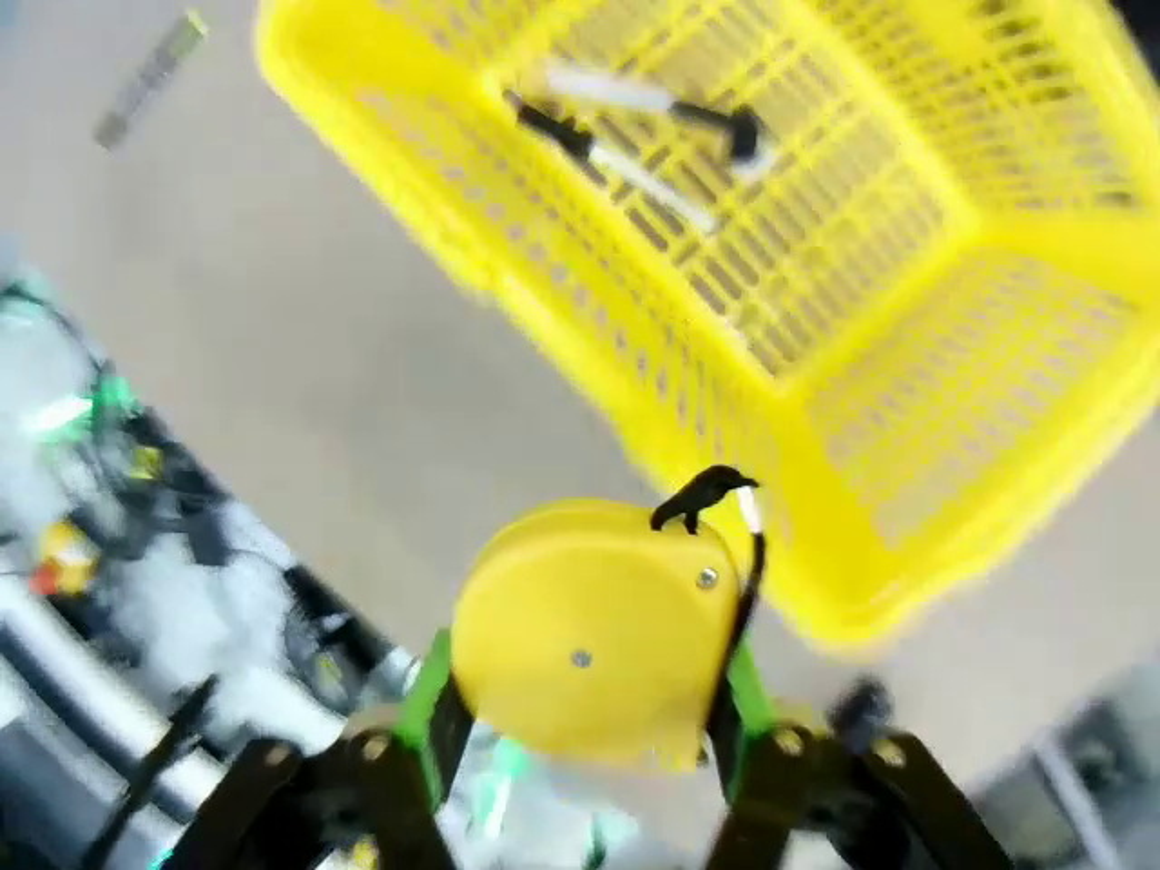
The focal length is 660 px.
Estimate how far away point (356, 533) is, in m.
0.481
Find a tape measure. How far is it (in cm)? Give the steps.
Location: (584, 628)
Edges: (459, 597), (721, 663)
Size in pixels = √((721 - 459)² + (663 - 597)²) = 270 px
Actual size ≈ 4.9 cm
Distance from the camera = focal length · actual size / size in pixels = 660 · 4.9 / 270 = 12.0 cm
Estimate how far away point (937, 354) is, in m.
0.316
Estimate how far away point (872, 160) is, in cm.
35.2
